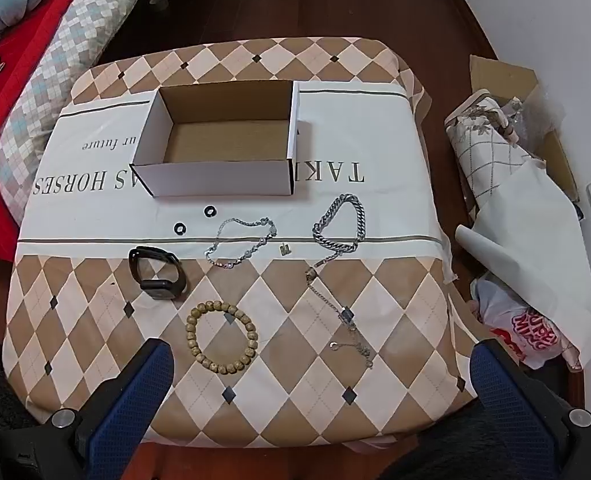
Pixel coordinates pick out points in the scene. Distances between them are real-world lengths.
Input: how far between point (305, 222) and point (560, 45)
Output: 91.9 cm
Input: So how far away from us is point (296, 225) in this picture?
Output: 39.9 cm
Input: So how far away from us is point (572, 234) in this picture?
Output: 61.6 cm
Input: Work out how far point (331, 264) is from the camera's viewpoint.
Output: 38.1 cm
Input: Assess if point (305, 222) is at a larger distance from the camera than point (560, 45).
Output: no
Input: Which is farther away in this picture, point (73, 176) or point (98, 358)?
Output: point (73, 176)
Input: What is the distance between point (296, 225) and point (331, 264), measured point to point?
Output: 6.0 cm
